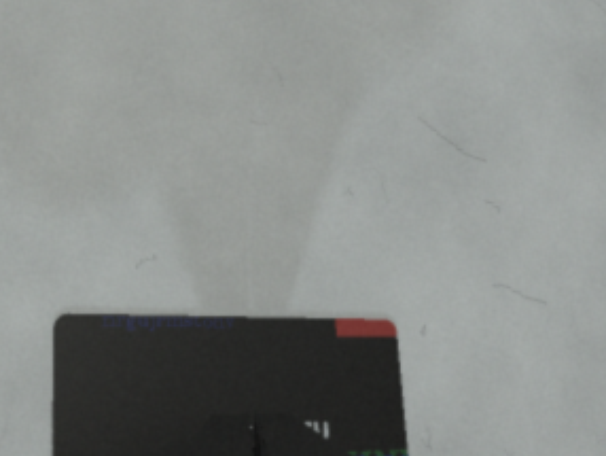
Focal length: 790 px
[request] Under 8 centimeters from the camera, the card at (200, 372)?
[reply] no
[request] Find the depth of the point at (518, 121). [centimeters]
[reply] 24.1
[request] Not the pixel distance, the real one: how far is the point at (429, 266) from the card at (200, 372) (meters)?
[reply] 0.070
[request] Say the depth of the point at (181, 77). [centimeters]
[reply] 20.0
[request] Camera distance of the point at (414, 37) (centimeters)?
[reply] 23.4
